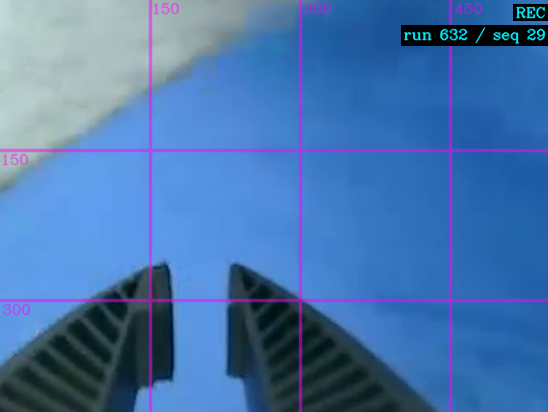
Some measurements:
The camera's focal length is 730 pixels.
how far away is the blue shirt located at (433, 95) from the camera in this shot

21.8 cm

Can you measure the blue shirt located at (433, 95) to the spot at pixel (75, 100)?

11.1 cm

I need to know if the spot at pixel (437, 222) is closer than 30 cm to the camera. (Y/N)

Y

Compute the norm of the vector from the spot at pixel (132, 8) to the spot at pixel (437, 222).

11.4 cm

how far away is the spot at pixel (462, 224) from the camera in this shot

21.9 cm

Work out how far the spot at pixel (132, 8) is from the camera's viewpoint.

22.8 cm

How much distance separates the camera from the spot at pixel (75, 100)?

23.2 cm

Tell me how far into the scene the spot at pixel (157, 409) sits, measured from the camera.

23.5 cm

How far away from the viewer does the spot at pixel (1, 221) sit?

23.8 cm

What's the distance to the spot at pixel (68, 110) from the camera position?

23.3 cm

